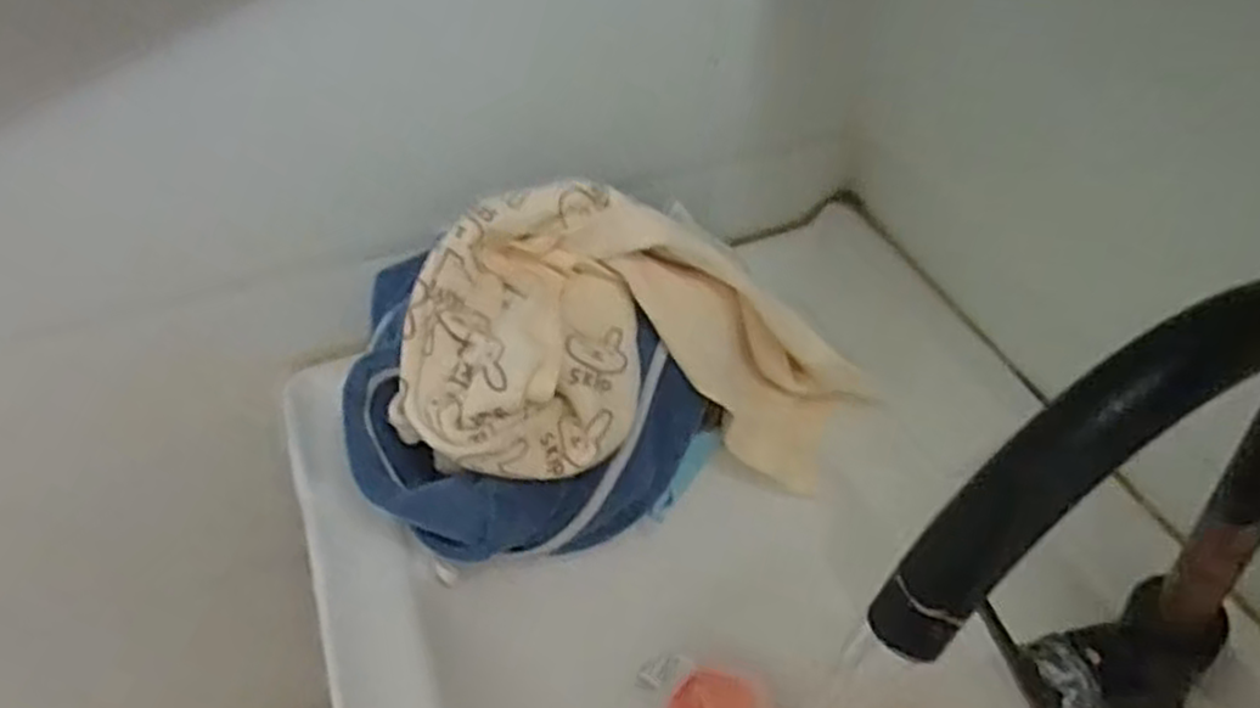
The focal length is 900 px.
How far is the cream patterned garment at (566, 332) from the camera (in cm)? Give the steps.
Edges: (400, 362), (865, 383)
Physical size ~ 29.4 cm
Apparent size = sqrt((865 - 400)**2 + (383 - 362)**2) = 465 px
Distance from the camera = focal length * physical size / apparent size = 900 * 29.4 / 465 = 56.9 cm
